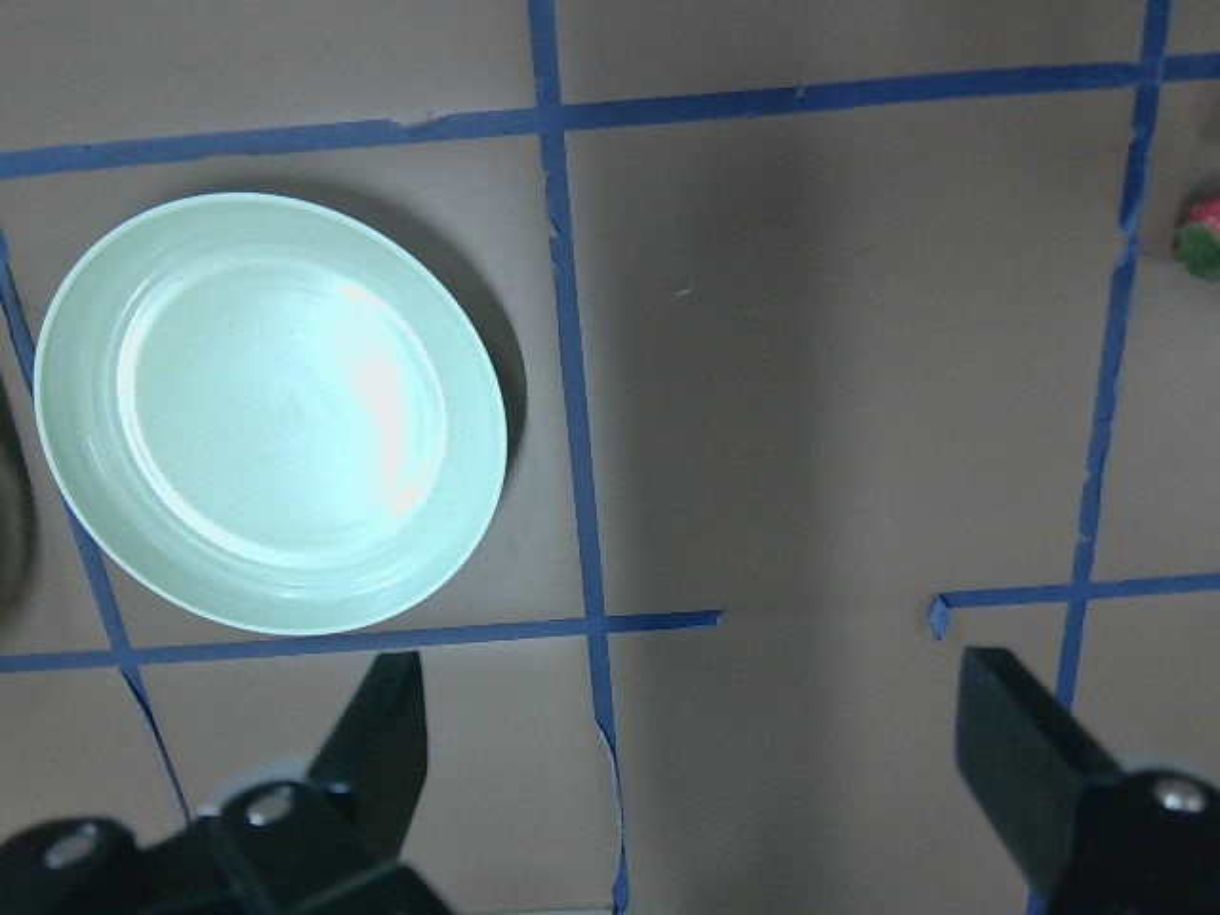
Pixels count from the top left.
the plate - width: 19.6 centimetres
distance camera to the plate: 39.1 centimetres
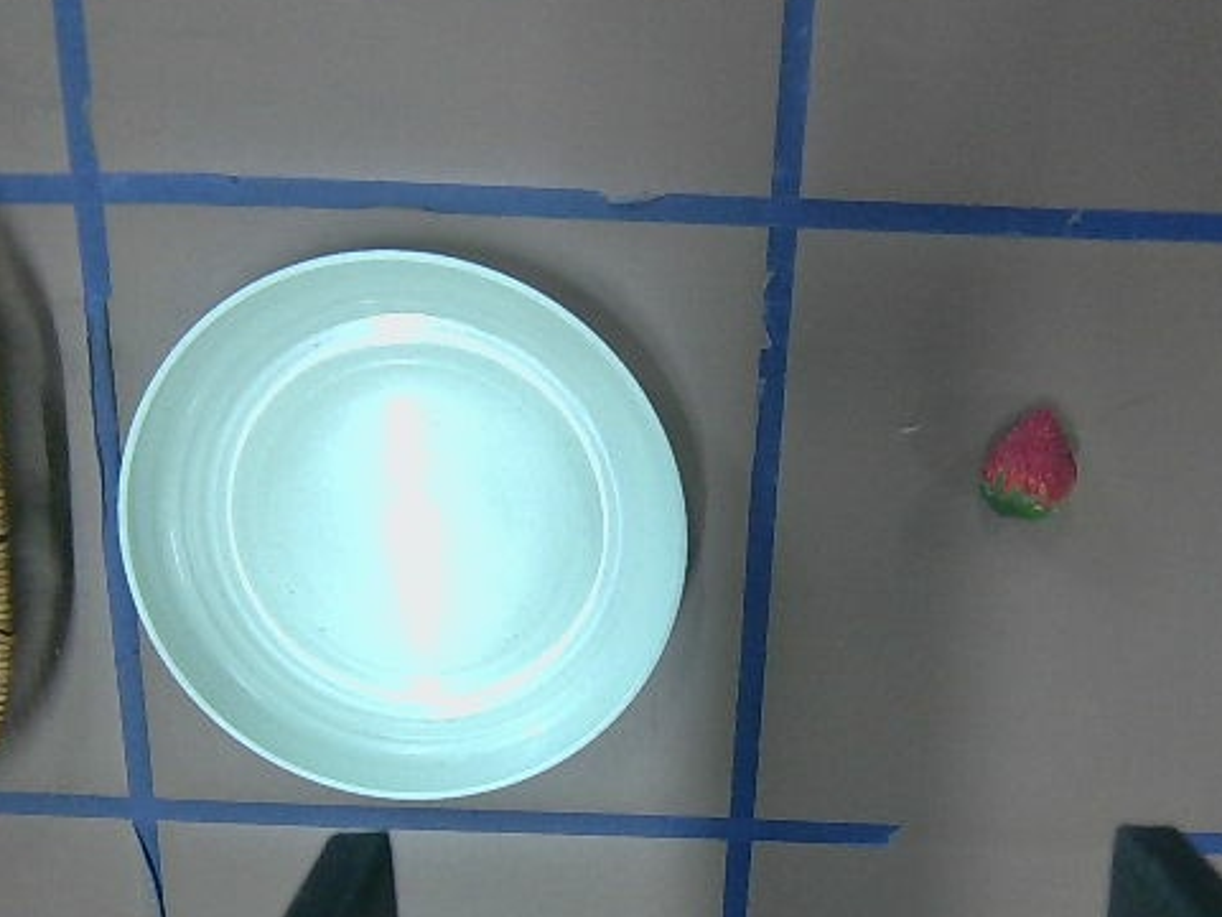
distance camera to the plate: 43.0 centimetres
